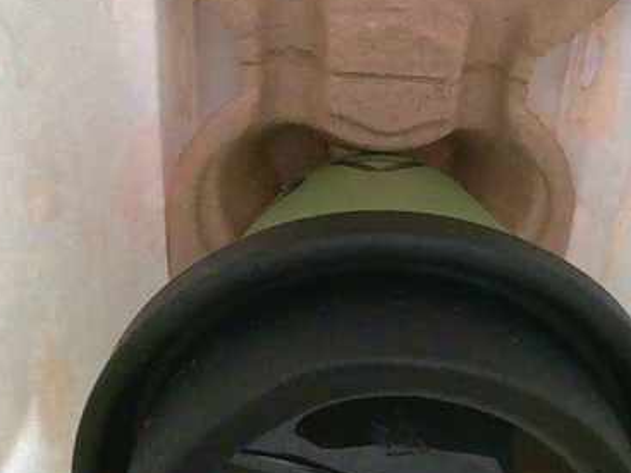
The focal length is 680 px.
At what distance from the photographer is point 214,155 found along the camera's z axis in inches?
6.91

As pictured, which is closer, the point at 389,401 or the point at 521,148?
the point at 389,401

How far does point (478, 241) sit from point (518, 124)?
0.099 m

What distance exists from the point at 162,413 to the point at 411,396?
3.0 centimetres

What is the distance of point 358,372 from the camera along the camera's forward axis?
6.8 centimetres

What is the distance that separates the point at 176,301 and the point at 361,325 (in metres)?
0.024

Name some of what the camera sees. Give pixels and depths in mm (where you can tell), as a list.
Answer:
- takeout coffee [385,415]: 72 mm
- pulp carrier [394,36]

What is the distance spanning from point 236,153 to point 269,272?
101 millimetres

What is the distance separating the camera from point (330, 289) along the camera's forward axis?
80 mm

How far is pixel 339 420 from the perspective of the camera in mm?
72

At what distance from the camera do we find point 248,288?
3.21 inches

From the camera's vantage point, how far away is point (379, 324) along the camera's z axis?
0.073m

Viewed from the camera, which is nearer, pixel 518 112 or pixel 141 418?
pixel 141 418

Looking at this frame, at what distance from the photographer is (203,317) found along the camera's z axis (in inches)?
3.30

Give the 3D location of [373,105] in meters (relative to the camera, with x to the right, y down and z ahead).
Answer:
(0.015, -0.032, 0.169)

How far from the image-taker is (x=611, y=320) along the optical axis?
0.264 feet

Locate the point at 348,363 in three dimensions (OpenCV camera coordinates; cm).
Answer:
(0.3, 1.3, 6.8)
